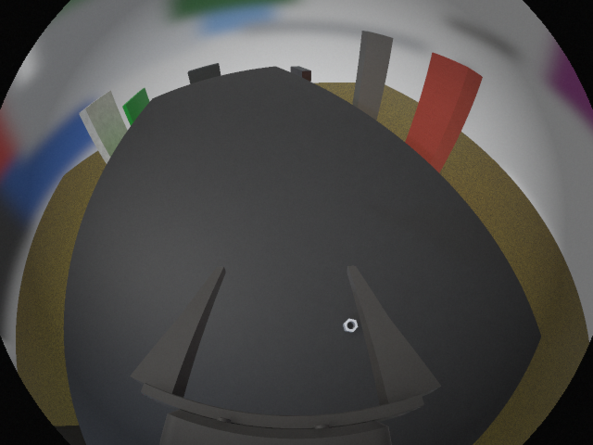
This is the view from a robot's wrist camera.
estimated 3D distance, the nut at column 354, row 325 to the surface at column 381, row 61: 265.2 cm
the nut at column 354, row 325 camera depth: 21.7 cm
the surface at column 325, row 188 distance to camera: 36.2 cm
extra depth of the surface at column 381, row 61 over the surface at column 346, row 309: 140.1 cm
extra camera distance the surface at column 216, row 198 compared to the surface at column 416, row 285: 10.0 cm
